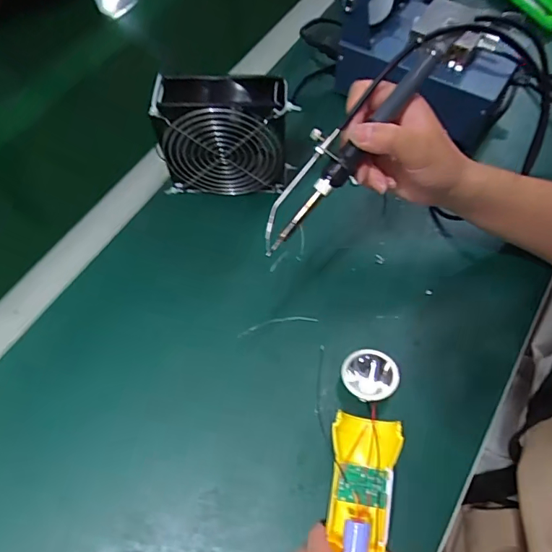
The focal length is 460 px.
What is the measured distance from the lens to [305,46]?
0.57m

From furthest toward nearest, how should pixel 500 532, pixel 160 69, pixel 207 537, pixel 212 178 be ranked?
pixel 160 69
pixel 212 178
pixel 500 532
pixel 207 537

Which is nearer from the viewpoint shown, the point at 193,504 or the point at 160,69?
the point at 193,504

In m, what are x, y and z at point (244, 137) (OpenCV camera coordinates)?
(-0.029, -0.128, 0.424)

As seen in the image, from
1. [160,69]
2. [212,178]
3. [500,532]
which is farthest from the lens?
[160,69]

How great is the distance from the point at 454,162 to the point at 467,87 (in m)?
0.16

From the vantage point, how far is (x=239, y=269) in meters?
0.45

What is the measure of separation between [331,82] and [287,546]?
0.50 meters

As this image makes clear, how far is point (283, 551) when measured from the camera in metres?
0.34

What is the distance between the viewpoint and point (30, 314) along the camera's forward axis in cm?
43.9

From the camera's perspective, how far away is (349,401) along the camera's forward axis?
0.39m

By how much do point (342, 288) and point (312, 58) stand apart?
12.86 inches

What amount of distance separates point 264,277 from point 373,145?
180mm

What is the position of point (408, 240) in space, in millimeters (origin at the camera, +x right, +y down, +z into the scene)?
(135, -36, 466)

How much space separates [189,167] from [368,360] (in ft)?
0.84

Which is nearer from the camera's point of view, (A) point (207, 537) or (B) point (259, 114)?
(A) point (207, 537)

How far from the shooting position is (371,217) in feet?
1.54

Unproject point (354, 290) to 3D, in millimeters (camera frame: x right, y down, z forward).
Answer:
(75, 14, 438)

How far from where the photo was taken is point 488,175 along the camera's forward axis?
0.36 m

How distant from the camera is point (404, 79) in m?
0.33

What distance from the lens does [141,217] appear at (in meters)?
0.47

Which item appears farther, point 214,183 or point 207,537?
point 214,183

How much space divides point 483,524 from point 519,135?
40.0 centimetres
